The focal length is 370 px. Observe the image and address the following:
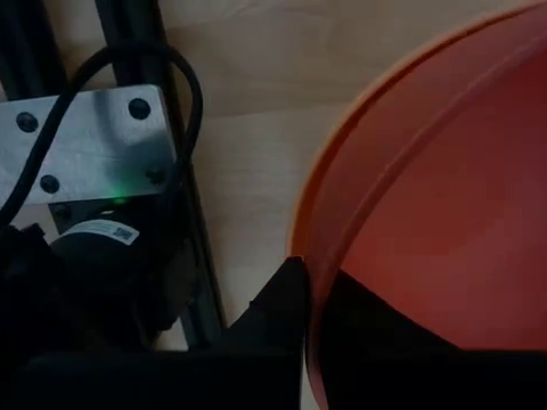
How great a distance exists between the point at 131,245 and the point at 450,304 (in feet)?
0.43

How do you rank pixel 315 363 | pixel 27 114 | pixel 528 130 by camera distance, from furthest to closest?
pixel 27 114 → pixel 528 130 → pixel 315 363

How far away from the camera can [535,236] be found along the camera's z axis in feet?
0.44

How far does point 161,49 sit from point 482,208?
0.14 meters

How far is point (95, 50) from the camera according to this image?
15.1 cm

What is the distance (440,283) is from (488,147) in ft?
0.17

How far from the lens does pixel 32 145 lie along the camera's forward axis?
15.3 cm

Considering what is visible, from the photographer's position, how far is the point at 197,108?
0.514 feet

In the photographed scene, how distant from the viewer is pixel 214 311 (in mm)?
202

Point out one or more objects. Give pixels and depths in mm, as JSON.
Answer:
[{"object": "red bowl", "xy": [495, 205], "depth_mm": 130}]

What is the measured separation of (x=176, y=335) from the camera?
21.2 cm

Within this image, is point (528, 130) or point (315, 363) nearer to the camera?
point (315, 363)

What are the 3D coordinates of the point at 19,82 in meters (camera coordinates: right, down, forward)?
(-0.104, -0.050, 0.149)

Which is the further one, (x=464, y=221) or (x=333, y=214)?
(x=464, y=221)

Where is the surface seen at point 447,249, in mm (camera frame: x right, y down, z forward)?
(64, 17, 136)

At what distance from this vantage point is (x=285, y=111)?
0.17 m

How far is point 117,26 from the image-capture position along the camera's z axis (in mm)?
144

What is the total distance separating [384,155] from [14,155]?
0.510 feet
